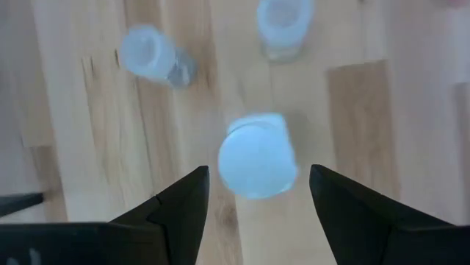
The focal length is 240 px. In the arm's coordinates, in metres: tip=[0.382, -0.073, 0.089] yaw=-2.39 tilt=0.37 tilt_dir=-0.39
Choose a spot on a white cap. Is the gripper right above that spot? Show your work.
White cap: at (257, 157)
Where the gripper would land: (260, 172)
Offset right in the picture ≈ -0.002 m
Offset up in the picture ≈ 0.008 m
Picture right, in the arm's axes = (cos(yaw), sin(yaw)) = (cos(-2.39), sin(-2.39)) = (-0.731, -0.683)
Picture up, in the arm's axes = (-sin(yaw), cos(yaw)) = (0.683, -0.731)
Move = offset right * picture right + offset up * picture up = -0.002 * (-0.731, -0.683) + 0.008 * (0.683, -0.731) = (0.007, -0.004) m
New position = tip + move = (0.382, -0.073) + (0.007, -0.004) = (0.389, -0.077) m
Distance to move = sqrt(0.007^2 + (-0.004)^2) = 0.008 m
Lined up (within 0.02 m)? 0.008 < 0.02, so yes
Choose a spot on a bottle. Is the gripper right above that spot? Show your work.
Bottle: at (158, 62)
Where the gripper would land: (260, 172)
Offset right in the picture ≈ -0.067 m
Offset up in the picture ≈ 0.066 m
Picture right, in the arm's axes = (cos(yaw), sin(yaw)) = (cos(-2.39), sin(-2.39)) = (-0.731, -0.683)
Picture up, in the arm's axes = (-sin(yaw), cos(yaw)) = (0.683, -0.731)
Move = offset right * picture right + offset up * picture up = -0.067 * (-0.731, -0.683) + 0.066 * (0.683, -0.731) = (0.094, -0.002) m
New position = tip + move = (0.382, -0.073) + (0.094, -0.002) = (0.476, -0.075) m
Distance to move = sqrt(0.094^2 + (-0.002)^2) = 0.094 m
Lined up (within 0.02 m)? 0.094 >= 0.02, so no
